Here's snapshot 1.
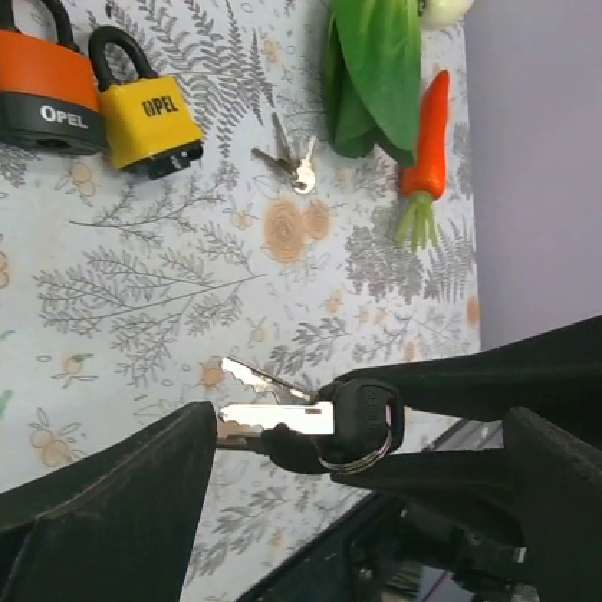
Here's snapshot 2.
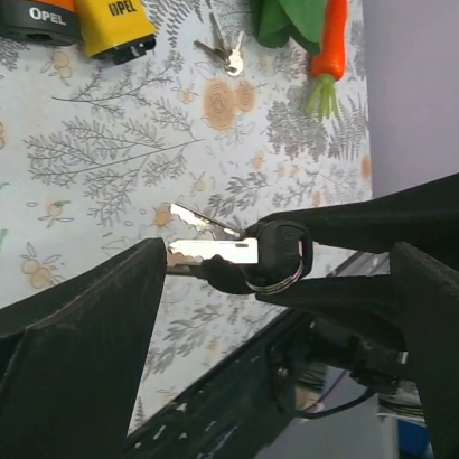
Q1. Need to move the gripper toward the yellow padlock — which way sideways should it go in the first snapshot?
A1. Left.

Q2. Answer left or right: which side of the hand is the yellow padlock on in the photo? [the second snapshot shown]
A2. Left.

